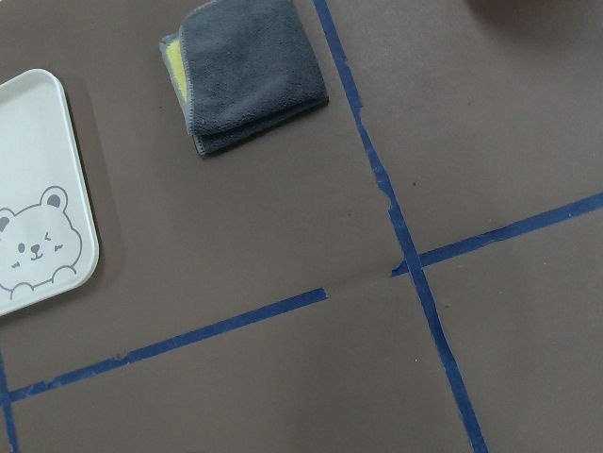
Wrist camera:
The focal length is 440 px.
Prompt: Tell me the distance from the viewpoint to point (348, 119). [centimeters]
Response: Somewhere near 35.8 cm.

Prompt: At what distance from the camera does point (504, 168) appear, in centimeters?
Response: Roughly 32.4 cm.

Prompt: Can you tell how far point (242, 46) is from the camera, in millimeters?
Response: Roughly 375 mm.

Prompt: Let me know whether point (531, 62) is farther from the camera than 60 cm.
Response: no

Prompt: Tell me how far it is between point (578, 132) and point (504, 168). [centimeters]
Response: ~5.6 cm

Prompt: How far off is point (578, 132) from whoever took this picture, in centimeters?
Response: Its depth is about 31.5 cm.

